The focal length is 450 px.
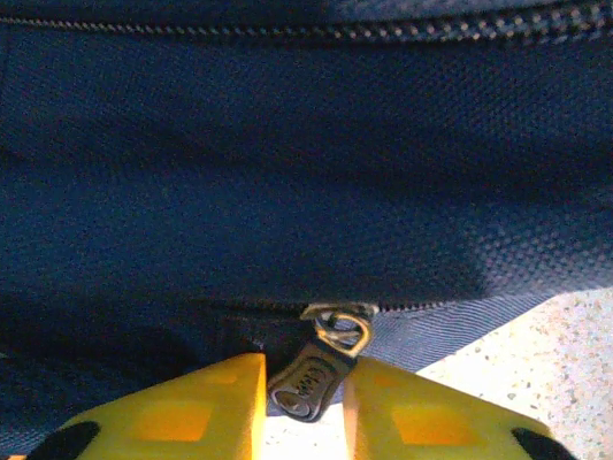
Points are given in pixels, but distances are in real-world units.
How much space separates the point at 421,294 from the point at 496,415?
21mm

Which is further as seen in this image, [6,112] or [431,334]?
[431,334]

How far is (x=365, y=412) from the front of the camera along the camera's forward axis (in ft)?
0.22

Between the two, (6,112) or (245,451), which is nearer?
(245,451)

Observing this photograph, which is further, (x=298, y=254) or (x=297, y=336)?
(x=297, y=336)

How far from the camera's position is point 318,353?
0.280 ft

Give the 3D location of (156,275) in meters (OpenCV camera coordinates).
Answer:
(-0.023, 0.007, 0.069)

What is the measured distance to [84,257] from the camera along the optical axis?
7.0cm

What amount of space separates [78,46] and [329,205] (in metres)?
0.06

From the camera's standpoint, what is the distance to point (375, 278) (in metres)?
0.07

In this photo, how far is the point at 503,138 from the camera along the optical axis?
0.226 ft

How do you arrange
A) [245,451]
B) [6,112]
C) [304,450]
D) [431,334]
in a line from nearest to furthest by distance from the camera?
[245,451] < [6,112] < [431,334] < [304,450]

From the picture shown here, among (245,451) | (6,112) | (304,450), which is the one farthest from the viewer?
(304,450)

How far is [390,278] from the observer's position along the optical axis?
0.214 feet

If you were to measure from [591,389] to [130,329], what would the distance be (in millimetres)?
216

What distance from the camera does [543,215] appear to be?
0.202 ft

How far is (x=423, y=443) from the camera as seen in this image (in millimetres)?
74

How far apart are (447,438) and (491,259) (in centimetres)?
3.1

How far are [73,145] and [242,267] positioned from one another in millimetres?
45

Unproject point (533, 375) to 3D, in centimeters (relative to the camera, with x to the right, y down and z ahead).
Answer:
(10.5, 6.7, 20.9)

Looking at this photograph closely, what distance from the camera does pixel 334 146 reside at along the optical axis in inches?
2.99

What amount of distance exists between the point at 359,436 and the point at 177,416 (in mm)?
29

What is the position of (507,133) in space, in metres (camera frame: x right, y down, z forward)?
(0.031, -0.015, 0.068)
